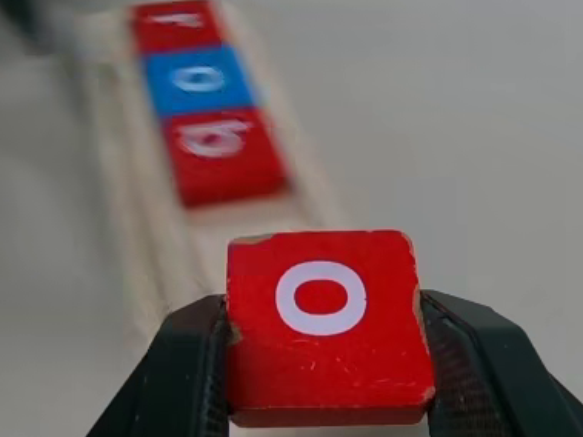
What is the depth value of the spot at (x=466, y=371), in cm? 7 cm
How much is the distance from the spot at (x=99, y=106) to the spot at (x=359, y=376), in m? 0.13 m
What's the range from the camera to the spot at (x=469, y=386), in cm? 7 cm
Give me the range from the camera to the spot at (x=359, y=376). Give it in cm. 8 cm
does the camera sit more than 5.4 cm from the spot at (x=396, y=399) yep
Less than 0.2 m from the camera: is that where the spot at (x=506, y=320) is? yep
